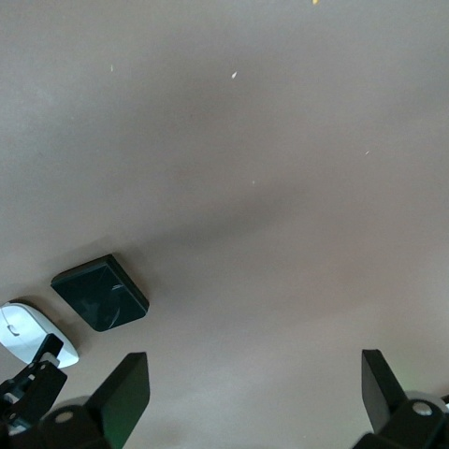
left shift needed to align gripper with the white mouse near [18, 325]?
yep

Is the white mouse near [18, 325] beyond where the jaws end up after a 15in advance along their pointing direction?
nope

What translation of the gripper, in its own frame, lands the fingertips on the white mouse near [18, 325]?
11.2in to the left, 3.2in down, 9.5in forward

